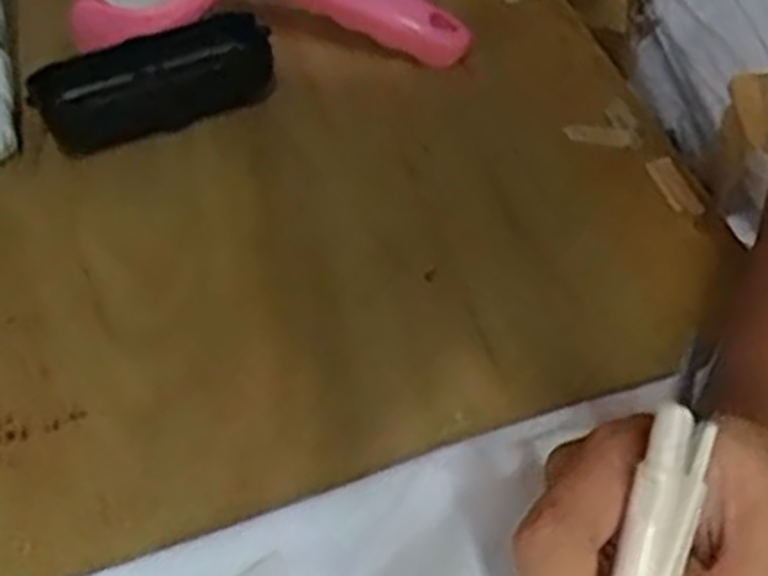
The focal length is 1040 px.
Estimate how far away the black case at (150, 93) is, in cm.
49.4
